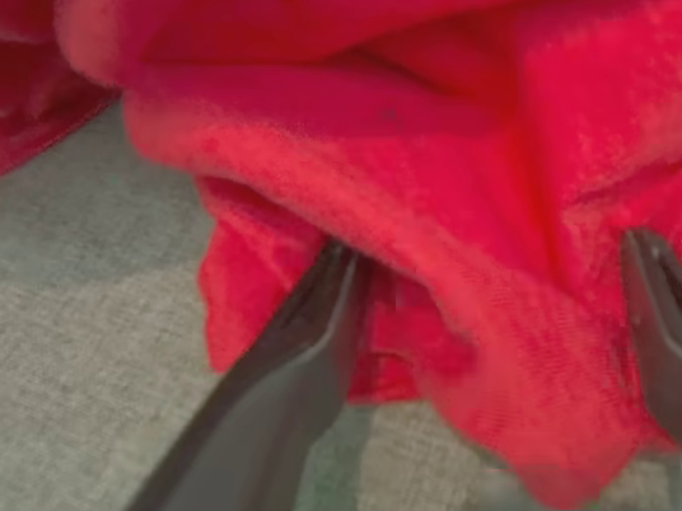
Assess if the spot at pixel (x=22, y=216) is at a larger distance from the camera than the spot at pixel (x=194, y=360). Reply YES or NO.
YES
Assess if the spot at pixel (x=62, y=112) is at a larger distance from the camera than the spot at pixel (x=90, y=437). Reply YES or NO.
YES
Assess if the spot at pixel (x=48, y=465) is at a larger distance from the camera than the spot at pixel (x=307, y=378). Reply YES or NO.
YES
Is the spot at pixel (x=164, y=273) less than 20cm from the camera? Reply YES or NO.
YES
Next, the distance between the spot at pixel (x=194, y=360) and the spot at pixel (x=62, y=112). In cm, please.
6.7
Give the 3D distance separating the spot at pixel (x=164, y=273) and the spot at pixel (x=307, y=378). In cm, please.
4.8
